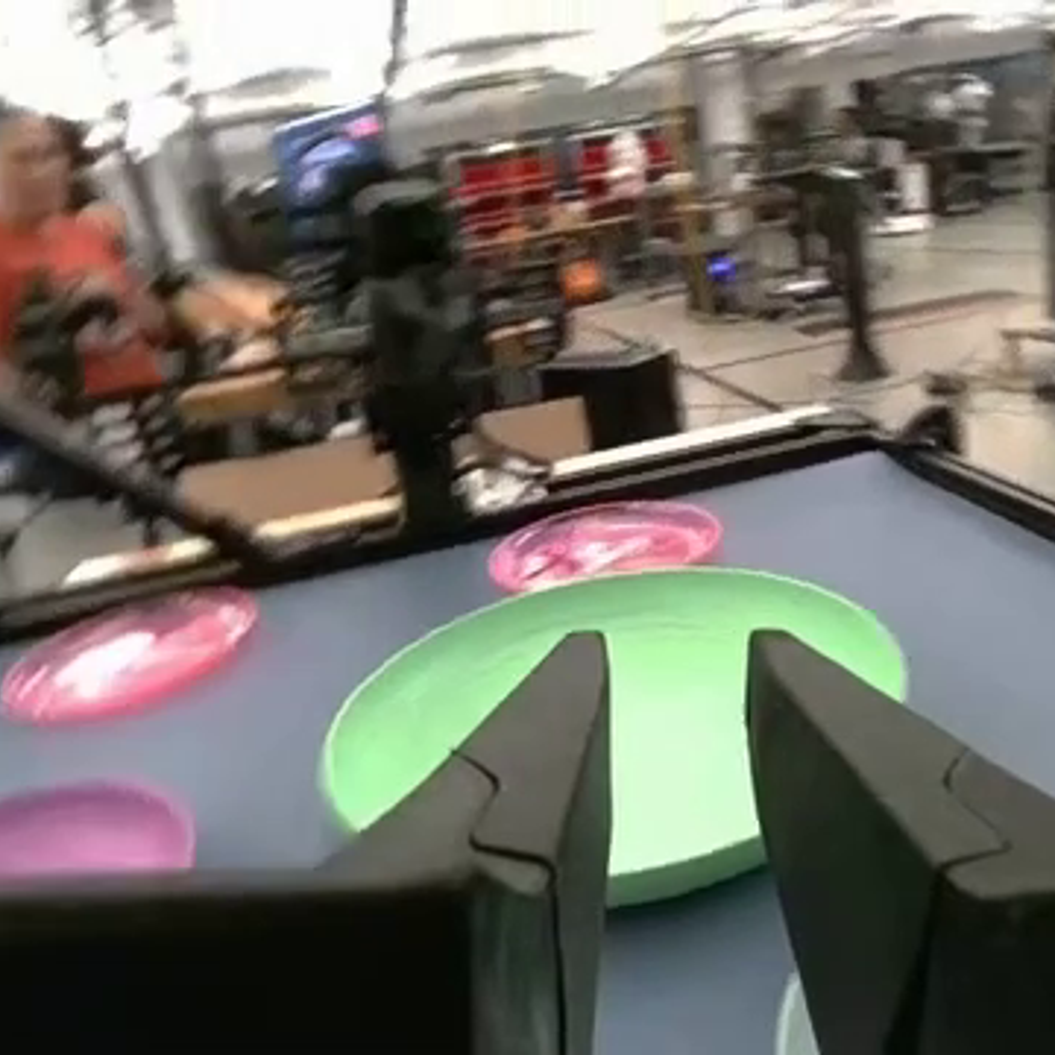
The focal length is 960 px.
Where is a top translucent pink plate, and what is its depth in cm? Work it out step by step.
Position in the image: (631, 537)
Edge pixels: (491, 560), (720, 522)
Size in pixels = √((720 − 491)² + (560 − 522)²) = 232 px
Physical size ≈ 16.8 cm
Depth = focal length × physical size / size in pixels = 960 × 16.8 / 232 = 69.5 cm
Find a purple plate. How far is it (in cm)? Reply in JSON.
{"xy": [77, 830], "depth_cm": 43.0}
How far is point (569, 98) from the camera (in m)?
4.539
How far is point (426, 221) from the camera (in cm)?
58.9
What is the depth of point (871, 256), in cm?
453.8
